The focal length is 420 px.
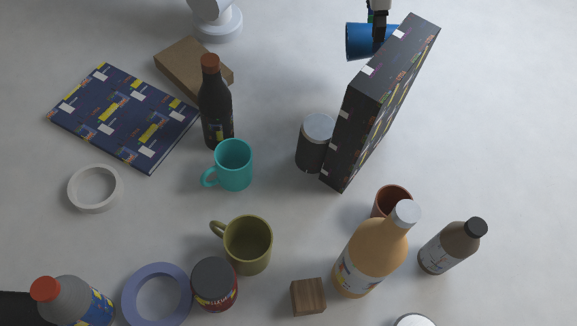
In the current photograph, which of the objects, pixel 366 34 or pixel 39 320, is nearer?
pixel 39 320

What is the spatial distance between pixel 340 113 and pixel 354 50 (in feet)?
0.676

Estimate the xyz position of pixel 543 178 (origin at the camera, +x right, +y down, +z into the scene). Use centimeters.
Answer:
(52.9, 3.3, 86.7)

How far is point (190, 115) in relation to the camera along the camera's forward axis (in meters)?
0.856

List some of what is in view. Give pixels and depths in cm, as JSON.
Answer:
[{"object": "box", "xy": [375, 100], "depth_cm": 56.5}, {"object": "can", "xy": [314, 142], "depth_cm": 72.6}, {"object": "bottle", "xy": [71, 301], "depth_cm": 53.5}]

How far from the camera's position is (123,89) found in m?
0.873

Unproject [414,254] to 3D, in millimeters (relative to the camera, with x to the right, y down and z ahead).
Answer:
(231, 168, 765)

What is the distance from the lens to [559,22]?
1.113 m

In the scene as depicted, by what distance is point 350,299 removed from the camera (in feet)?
2.351

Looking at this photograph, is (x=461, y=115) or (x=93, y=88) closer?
(x=93, y=88)

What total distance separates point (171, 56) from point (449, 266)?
69.2cm

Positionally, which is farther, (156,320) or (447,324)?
(447,324)

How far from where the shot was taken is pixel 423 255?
73.3 centimetres

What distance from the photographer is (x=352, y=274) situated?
62.0cm

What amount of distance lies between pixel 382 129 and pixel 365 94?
20.3 cm

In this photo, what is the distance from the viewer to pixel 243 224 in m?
0.712

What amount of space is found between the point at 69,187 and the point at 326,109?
52.7 cm

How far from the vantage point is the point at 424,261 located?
0.732m
